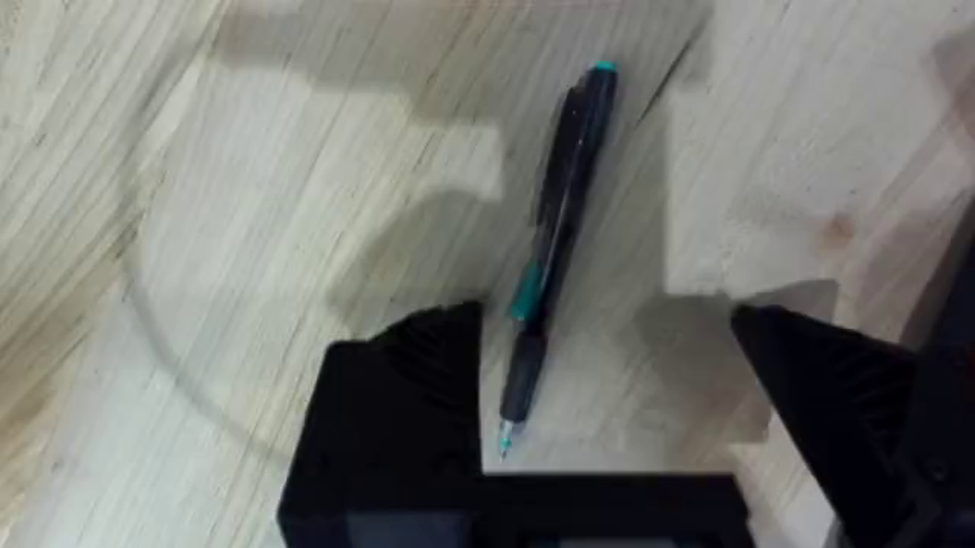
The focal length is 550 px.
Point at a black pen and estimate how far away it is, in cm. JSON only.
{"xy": [587, 105], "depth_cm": 17.8}
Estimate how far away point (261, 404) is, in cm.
21.0
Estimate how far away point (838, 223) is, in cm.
19.9
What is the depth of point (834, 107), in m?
0.19
